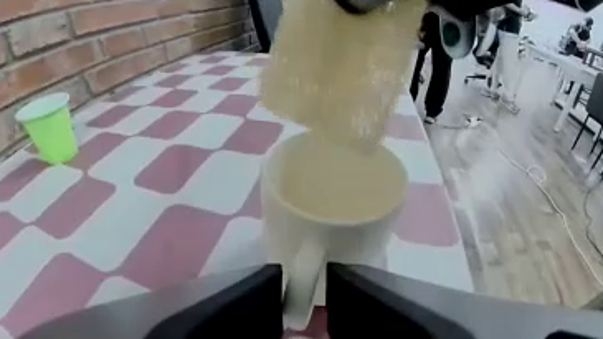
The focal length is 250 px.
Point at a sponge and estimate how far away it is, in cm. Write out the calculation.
Pixel: (336, 68)
Endpoints: (281, 20), (407, 71)
Size in the image = √((407 − 281)² + (71 − 20)²) = 136 px
Real size ≈ 6.5 cm
Depth = focal length × real size / size in the image = 250 × 6.5 / 136 = 11.9 cm
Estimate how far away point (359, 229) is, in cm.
13.0
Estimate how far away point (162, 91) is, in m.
0.466
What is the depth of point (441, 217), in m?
0.231
